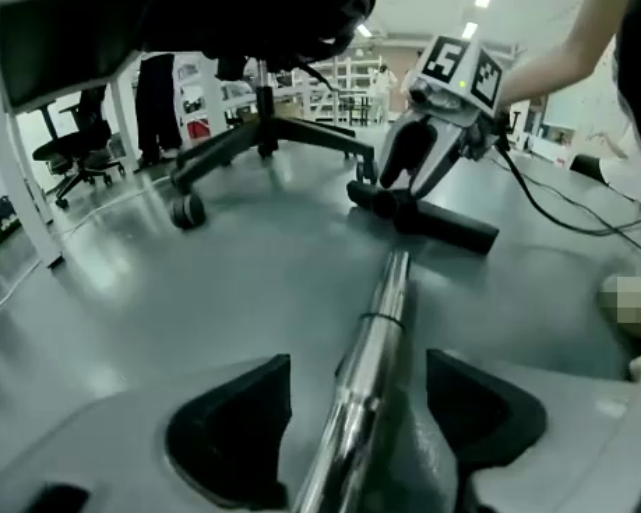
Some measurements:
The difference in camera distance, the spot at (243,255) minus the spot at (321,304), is 8.1 cm.
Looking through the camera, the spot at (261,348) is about 19.5 cm away.
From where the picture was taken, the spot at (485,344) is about 15.7 cm away.
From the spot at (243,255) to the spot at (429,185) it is 27.0 cm.
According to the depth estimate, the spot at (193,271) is 29.5 cm from the camera.
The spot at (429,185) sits 22.3 cm from the camera.
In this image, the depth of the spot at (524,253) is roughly 23.1 cm.
